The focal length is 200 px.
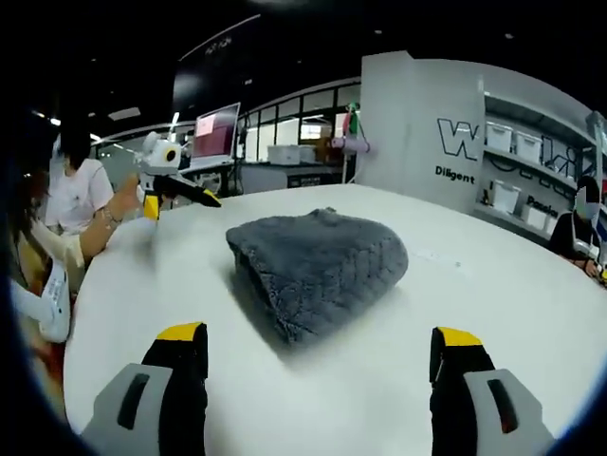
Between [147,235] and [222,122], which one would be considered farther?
[222,122]

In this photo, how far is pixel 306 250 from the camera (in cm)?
19.4

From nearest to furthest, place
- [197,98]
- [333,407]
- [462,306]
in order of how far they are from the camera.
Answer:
[333,407] → [462,306] → [197,98]

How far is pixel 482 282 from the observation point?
0.25 meters

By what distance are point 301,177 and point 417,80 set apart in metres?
2.07

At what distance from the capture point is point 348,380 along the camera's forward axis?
0.13 metres

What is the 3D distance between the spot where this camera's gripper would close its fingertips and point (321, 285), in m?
0.03

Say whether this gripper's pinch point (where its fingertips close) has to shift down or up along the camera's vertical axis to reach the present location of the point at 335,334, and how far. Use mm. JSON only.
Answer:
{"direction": "down", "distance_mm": 40}

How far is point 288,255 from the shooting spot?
187mm

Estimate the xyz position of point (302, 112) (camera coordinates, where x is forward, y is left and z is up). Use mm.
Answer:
(4057, 289, 2911)

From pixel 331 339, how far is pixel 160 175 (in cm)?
39.1

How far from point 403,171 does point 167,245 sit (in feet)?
8.52

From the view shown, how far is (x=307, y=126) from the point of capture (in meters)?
4.04

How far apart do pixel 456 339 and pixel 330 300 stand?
0.10 metres

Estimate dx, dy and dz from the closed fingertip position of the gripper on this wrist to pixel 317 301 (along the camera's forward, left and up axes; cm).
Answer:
(2.4, 0.9, 0.5)

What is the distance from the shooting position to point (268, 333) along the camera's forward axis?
0.573ft

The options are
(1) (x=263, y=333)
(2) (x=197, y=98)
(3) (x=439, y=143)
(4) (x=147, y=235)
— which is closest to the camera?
(1) (x=263, y=333)

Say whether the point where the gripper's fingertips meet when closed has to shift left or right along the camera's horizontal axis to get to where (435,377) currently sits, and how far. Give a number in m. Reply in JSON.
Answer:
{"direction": "right", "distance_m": 0.044}

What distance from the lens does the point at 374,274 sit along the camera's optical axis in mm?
184

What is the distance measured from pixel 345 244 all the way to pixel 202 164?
0.68 meters

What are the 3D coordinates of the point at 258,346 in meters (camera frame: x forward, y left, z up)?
(0.159, 0.051, -0.100)

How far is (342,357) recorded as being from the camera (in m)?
0.15

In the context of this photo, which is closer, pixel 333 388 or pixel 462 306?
pixel 333 388

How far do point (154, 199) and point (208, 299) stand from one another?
0.20 m

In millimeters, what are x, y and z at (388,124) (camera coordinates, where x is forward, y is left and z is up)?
(2218, -972, 1471)

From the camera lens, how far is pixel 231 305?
205 millimetres

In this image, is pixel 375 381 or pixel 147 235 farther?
pixel 147 235
